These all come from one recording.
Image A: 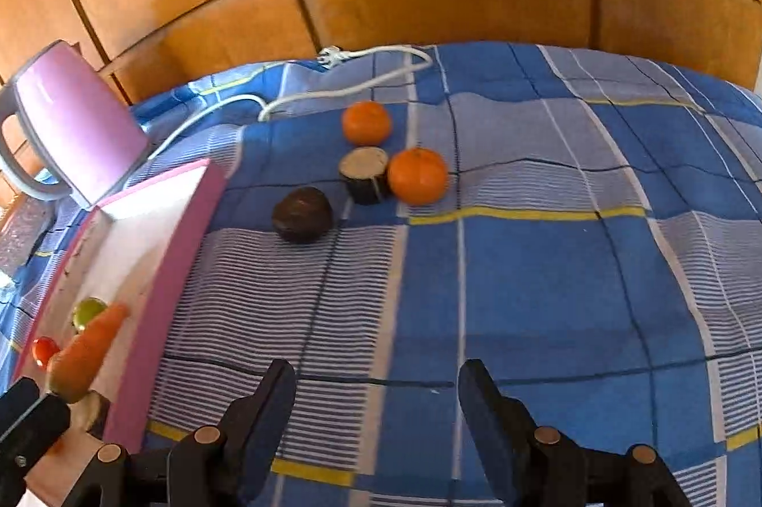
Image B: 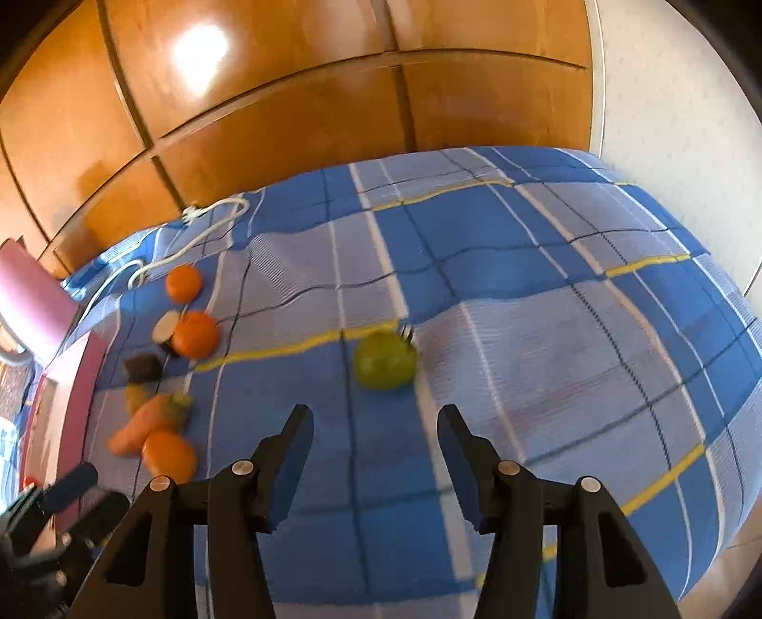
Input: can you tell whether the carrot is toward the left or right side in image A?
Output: left
